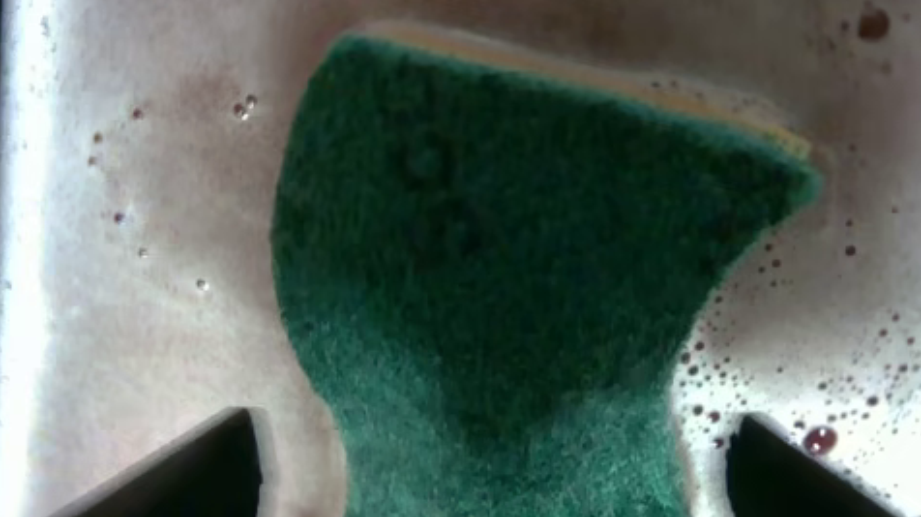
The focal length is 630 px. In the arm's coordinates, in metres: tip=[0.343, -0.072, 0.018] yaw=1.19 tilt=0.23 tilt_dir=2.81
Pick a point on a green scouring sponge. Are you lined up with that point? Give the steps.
Green scouring sponge: at (529, 262)
Going straight down, the gripper lands at: (489, 443)
Gap right in the picture ≈ 0.005 m
Gap up in the picture ≈ 0.030 m
Picture right, in the arm's axes = (cos(yaw), sin(yaw)) = (cos(1.19), sin(1.19)) = (0.372, 0.928)
Picture up, in the arm's axes = (-sin(yaw), cos(yaw)) = (-0.928, 0.372)
Move = gap right * picture right + gap up * picture up = 0.005 * (0.372, 0.928) + 0.030 * (-0.928, 0.372) = (-0.026, 0.016) m
New position = tip + move = (0.343, -0.072) + (-0.026, 0.016) = (0.317, -0.056) m
Distance to move = sqrt((-0.026)^2 + 0.016^2) = 0.031 m
Lined up (within 0.02 m)? 0.031 >= 0.02, so no
